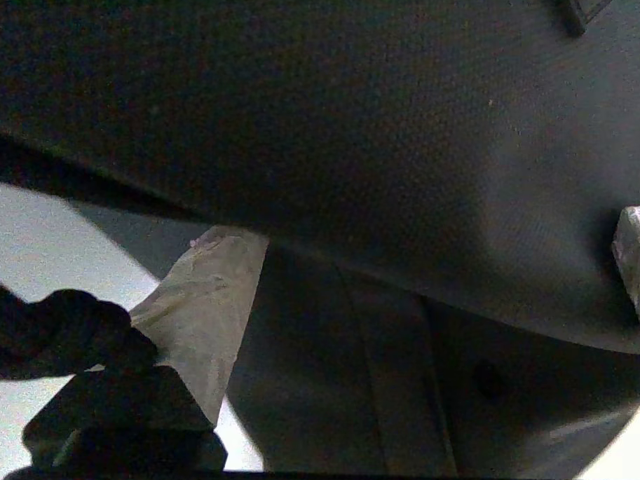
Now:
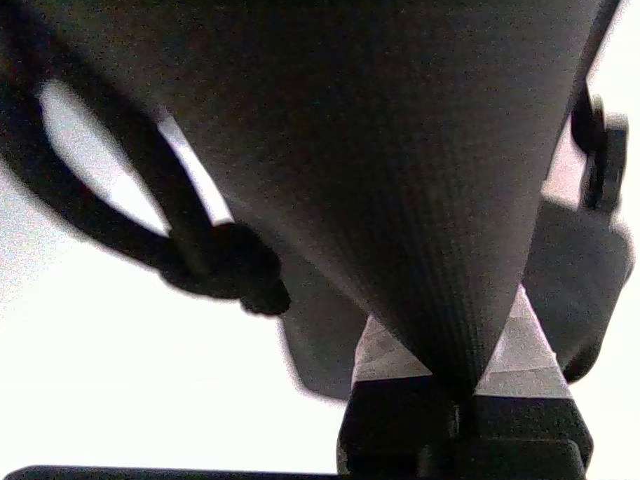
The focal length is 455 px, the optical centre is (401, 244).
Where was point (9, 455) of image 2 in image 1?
out of view
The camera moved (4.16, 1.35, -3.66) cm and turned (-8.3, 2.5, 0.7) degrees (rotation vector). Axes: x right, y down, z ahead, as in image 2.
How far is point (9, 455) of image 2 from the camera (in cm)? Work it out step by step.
Match in image 1: out of view, so can't triangulate
Depth by eye ~ 19.7 cm
